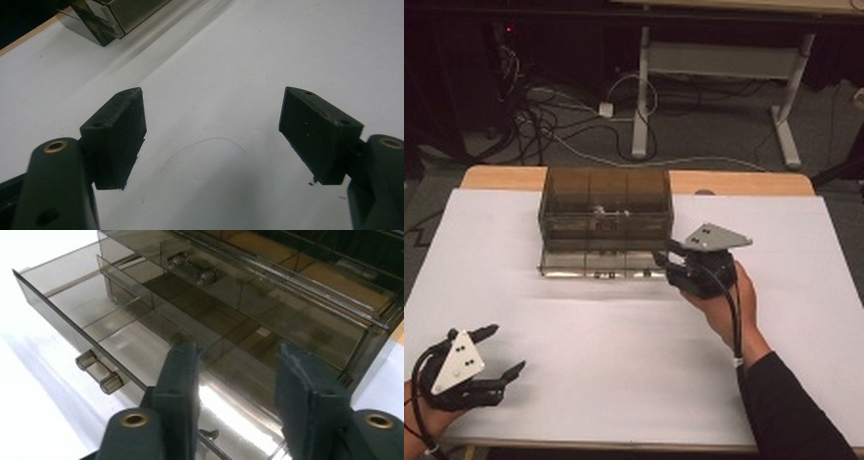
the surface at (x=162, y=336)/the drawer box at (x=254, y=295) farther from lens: surface at (x=162, y=336)
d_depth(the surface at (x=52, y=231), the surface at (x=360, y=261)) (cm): 17.2
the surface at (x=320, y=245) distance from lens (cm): 26.4
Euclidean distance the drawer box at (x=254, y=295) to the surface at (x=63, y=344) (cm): 17.1
